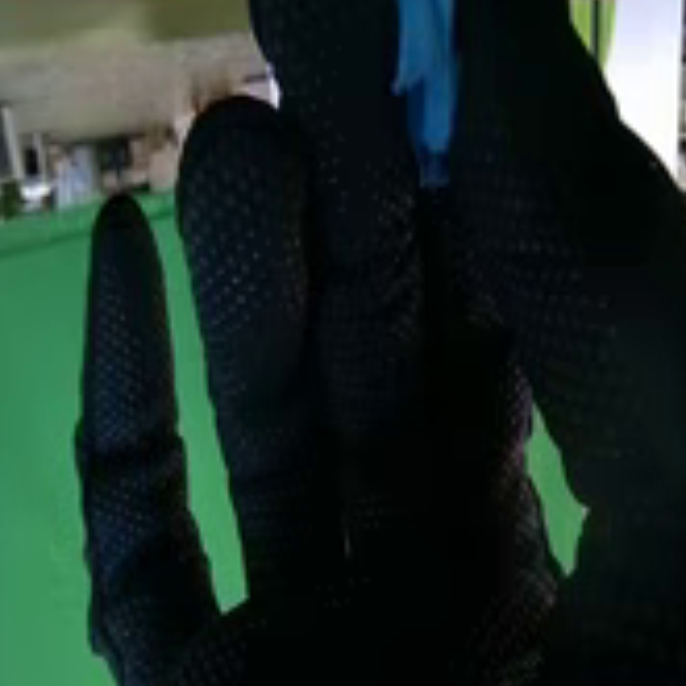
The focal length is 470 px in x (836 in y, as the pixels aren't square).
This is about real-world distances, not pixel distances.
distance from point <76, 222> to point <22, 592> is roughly fourteen inches
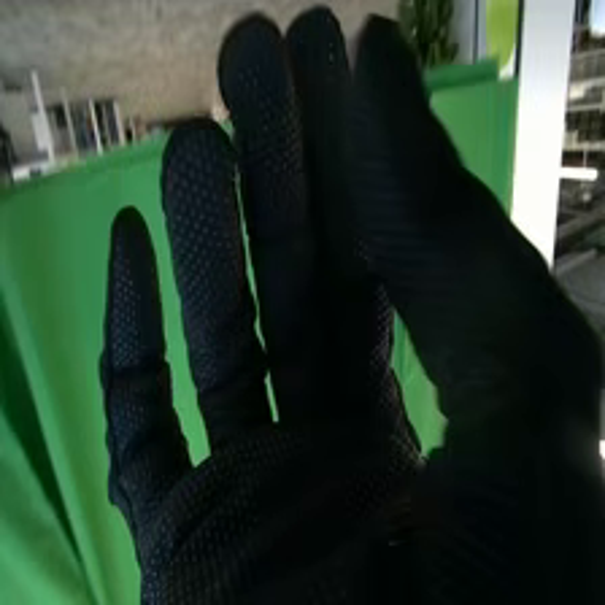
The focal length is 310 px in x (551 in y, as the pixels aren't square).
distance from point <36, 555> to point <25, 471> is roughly six inches
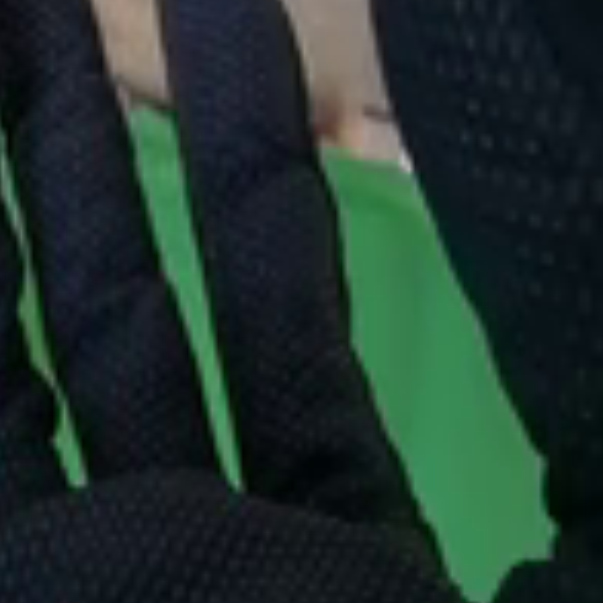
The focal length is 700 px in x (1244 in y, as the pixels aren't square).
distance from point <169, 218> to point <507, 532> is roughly eighteen inches
